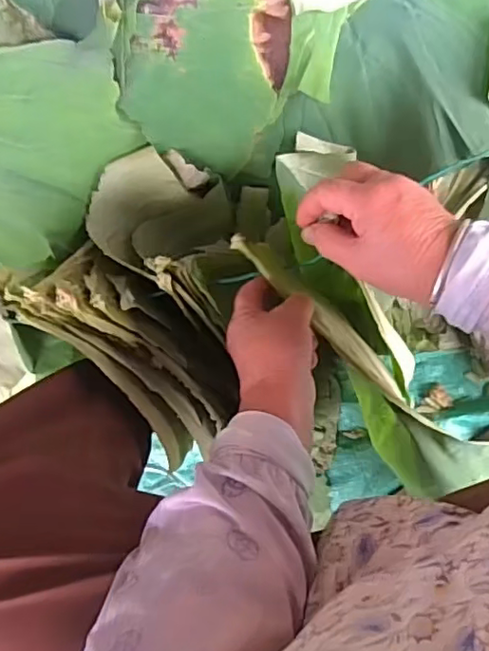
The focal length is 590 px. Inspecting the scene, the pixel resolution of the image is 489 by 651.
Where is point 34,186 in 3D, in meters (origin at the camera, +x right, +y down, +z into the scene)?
(-0.205, -0.138, 0.612)

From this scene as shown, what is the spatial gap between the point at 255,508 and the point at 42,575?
11.6 centimetres

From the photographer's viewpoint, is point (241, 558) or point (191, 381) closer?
point (241, 558)

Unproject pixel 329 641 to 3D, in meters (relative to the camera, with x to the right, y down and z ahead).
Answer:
(0.034, 0.122, 0.229)

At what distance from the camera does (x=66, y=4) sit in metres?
0.64

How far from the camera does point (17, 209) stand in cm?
61.5

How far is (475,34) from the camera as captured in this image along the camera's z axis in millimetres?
576

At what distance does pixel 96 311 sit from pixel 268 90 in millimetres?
292

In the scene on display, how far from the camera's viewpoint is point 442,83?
1.875 feet

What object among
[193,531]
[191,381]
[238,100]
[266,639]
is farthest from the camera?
[238,100]

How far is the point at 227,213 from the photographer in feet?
2.12

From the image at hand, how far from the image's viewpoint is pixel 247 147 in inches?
24.21

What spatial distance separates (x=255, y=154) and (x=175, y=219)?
10.8 cm

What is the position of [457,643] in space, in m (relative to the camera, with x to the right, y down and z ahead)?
(0.076, 0.113, 0.206)

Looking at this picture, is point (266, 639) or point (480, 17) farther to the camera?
point (480, 17)

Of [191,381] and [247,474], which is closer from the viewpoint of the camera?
[247,474]

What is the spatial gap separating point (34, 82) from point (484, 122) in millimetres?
446

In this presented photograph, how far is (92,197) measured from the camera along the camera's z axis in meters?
0.62

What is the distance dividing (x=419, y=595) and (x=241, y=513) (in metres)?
0.11

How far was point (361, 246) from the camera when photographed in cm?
36.5

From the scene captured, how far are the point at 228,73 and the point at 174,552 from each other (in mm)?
461

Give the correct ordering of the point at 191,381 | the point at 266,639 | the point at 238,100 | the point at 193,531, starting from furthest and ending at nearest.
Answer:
the point at 238,100, the point at 191,381, the point at 193,531, the point at 266,639

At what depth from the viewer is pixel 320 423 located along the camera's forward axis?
69.4cm
